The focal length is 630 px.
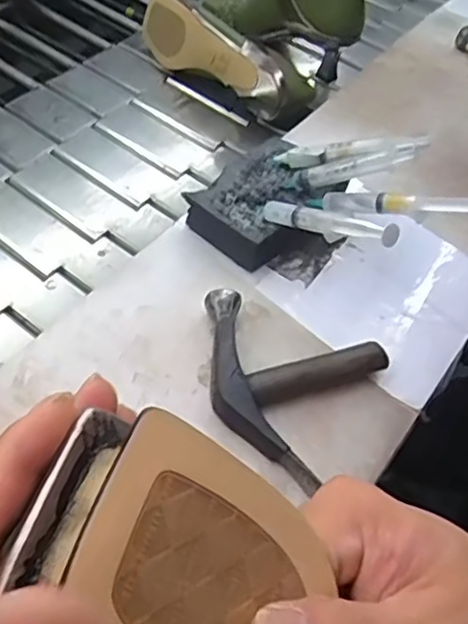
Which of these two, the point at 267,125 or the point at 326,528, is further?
the point at 267,125

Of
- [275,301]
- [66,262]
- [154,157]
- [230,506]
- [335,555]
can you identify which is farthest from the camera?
[154,157]

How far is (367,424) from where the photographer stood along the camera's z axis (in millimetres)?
463

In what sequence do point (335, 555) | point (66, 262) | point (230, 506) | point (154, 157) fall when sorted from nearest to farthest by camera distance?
point (230, 506) < point (335, 555) < point (66, 262) < point (154, 157)

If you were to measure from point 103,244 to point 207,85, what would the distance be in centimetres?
26.7

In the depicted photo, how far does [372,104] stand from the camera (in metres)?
0.703

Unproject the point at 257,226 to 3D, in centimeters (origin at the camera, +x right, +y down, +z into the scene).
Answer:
(1.7, -6.9, 52.2)

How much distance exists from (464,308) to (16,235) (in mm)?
408

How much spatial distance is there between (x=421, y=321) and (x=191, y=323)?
19.3 centimetres

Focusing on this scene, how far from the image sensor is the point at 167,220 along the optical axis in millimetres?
628

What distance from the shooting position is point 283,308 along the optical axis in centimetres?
51.2

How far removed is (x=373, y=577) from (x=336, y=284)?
13.90 inches

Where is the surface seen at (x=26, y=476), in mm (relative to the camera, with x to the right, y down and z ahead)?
(-55, 44, 161)

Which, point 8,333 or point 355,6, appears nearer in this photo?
point 8,333

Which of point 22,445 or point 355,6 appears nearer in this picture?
point 22,445

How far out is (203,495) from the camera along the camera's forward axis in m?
0.176

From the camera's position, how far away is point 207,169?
68.0 centimetres

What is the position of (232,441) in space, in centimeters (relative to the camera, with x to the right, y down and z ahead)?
(-0.2, 9.0, 43.6)

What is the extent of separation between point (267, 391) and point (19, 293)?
0.812ft

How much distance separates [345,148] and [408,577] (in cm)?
40.9

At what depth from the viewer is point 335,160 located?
1.789 ft

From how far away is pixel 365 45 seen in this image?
34.90 inches

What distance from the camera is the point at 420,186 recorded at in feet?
2.048
